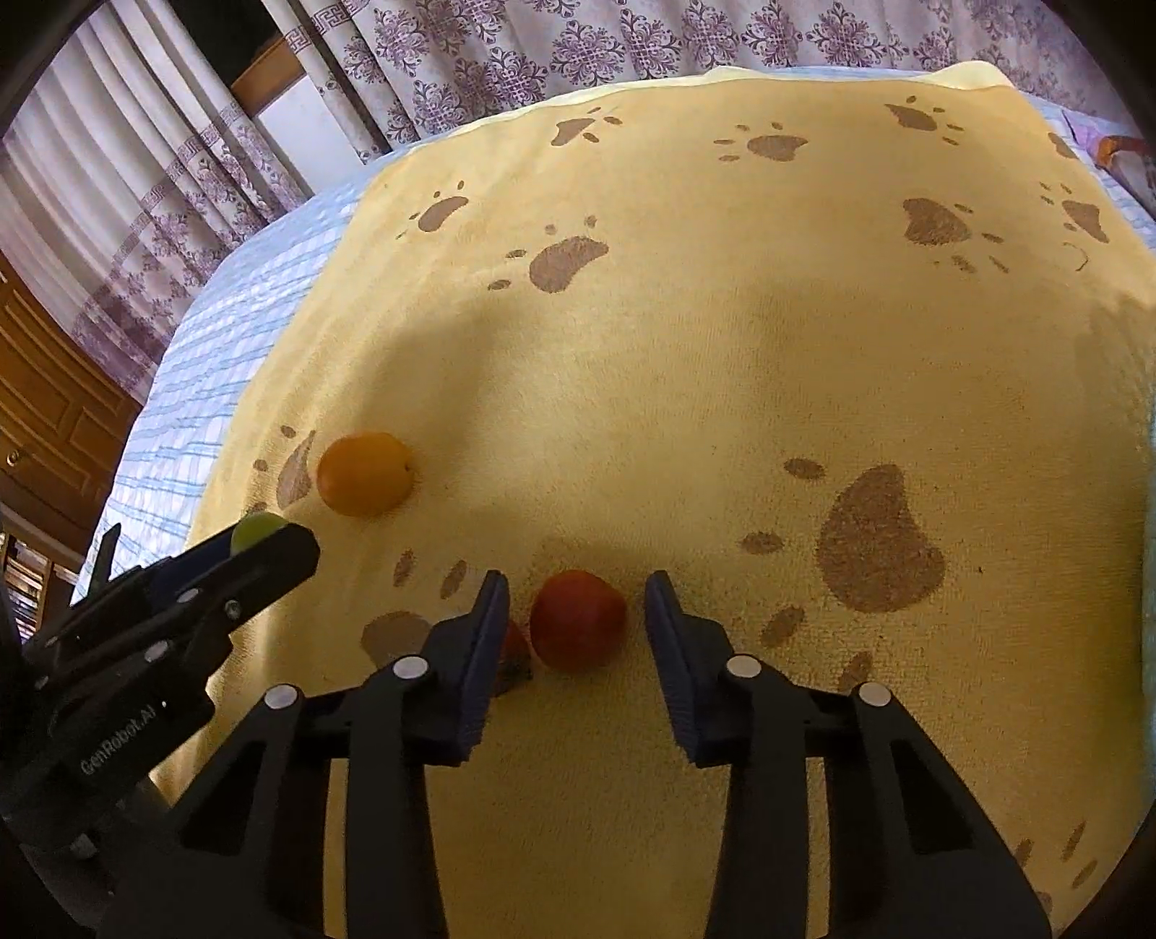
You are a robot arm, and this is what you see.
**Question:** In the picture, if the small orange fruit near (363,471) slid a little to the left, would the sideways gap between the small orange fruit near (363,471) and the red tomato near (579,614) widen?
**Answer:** yes

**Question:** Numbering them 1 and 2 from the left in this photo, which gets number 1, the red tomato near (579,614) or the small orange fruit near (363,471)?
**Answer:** the small orange fruit

